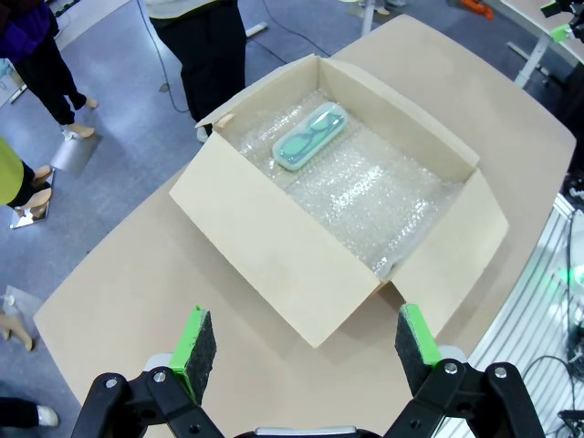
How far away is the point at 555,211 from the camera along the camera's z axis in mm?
685

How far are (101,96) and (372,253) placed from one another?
2.209 meters

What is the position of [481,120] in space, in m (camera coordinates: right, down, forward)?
(0.423, -0.231, 0.633)

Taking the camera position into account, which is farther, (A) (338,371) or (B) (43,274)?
(B) (43,274)

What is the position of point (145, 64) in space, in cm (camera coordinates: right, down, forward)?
(-103.9, -113.4, 200.1)

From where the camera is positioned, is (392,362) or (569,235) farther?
(569,235)

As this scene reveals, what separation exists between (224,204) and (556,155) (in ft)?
2.480

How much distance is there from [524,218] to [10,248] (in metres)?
2.404

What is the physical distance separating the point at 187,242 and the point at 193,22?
73.5cm

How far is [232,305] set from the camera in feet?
1.674

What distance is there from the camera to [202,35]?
0.913 metres

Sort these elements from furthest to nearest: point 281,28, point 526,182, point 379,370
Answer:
point 281,28 → point 526,182 → point 379,370

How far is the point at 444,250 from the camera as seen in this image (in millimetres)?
431

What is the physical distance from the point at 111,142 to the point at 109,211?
18.43 inches

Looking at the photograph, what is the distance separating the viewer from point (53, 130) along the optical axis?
182.1cm

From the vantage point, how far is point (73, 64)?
6.893 feet

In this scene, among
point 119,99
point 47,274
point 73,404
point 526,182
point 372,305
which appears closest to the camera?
point 372,305

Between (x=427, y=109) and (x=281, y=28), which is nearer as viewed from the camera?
(x=427, y=109)

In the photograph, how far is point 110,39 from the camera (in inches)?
85.47

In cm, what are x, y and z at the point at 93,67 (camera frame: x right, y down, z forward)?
(-154.4, -121.5, 204.6)

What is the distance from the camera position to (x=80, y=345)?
48.1 centimetres

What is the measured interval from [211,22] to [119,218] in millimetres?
1097

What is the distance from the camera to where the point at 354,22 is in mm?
2109
